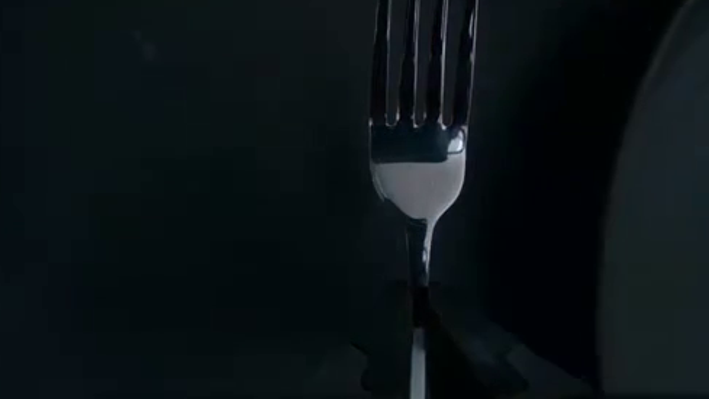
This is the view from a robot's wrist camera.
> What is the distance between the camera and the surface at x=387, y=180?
It's about 0.104 m away.
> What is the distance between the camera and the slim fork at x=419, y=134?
It's about 0.104 m away.
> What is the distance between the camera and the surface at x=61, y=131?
It's about 0.121 m away.
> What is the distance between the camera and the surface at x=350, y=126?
It's about 0.141 m away.
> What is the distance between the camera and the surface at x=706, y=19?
It's about 0.180 m away.
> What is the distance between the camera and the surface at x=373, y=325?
It's about 0.080 m away.
